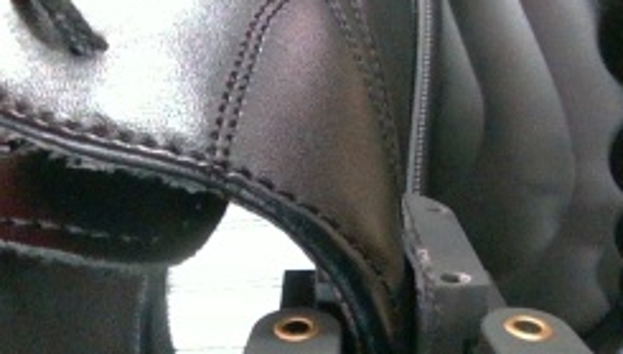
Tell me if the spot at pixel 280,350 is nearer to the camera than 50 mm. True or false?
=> false
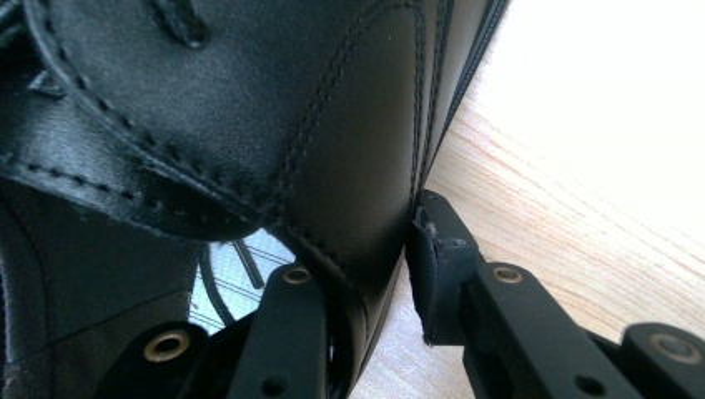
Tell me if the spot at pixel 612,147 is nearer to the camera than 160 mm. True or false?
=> true
